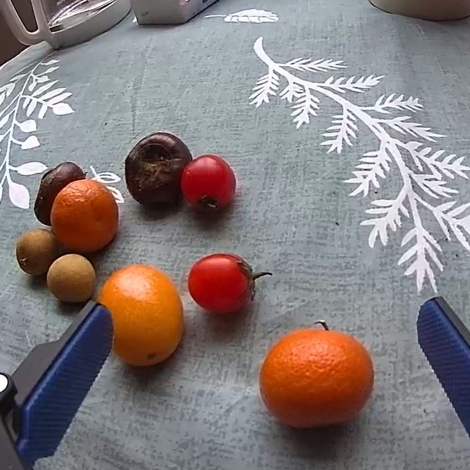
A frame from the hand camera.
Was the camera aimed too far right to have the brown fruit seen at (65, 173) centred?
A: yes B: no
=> A
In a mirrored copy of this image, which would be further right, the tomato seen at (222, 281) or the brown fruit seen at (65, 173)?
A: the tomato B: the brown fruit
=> B
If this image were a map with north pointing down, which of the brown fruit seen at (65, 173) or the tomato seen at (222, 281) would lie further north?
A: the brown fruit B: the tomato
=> B
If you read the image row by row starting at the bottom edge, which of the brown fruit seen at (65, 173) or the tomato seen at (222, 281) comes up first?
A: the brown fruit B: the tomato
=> B
